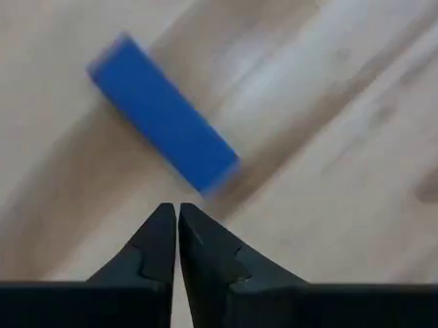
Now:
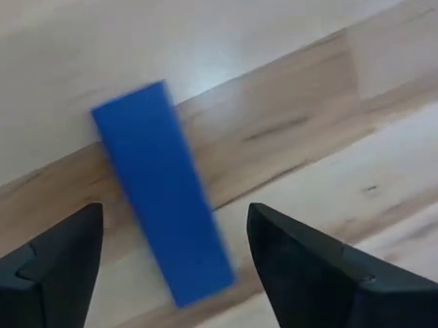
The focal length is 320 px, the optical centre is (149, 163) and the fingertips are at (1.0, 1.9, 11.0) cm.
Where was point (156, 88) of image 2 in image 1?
[131, 49]
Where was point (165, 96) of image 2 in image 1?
[141, 53]
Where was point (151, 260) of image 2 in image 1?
[174, 172]
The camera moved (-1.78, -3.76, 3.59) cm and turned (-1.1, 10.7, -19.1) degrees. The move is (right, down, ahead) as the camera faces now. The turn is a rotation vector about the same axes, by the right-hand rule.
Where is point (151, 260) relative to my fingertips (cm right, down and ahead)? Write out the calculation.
In image 1: (174, 172)
Lens distortion: small
Without the rotation = (174, 172) rotated by (1.1, -10.7, 19.1) degrees = (112, 164)
Disparity in y = 164 - 260 = -96 px
Pixels from centre = 164 - 163 = 1 px
Depth = (focal length · move down - pixels from centre · move ahead) / disparity = (320 · (-3.76) - 1 · 3.59) / (-96) = (-1203.2 - 3.59) / (-96) = -1206.79 / (-96) = 12.6 cm
Right of the camera = (x - centre x) · depth / focal length = (151 - 149) · 12.6 / 320 = 0.1 cm
Down from the camera = (y - centre y) · depth / focal length = (260 - 163) · 12.6 / 320 = 3.8 cm
Offset = (right, down, depth) - fingertips = (0.1, 3.8, 12.6) - (1.0, 1.9, 11.0) = (-0.9, 1.9, 1.6) cm
Between the fingers? no
